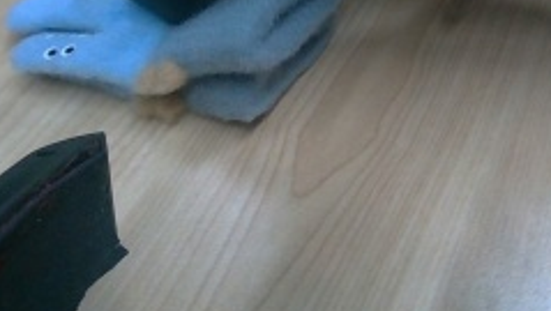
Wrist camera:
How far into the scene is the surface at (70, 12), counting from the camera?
18.8 cm
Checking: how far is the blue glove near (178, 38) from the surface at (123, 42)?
2.4 cm
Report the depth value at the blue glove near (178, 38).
15.8 cm
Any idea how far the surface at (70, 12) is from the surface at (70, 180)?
13.1 cm
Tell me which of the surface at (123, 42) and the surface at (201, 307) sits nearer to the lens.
The surface at (201, 307)
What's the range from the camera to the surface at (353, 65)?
17.9 cm
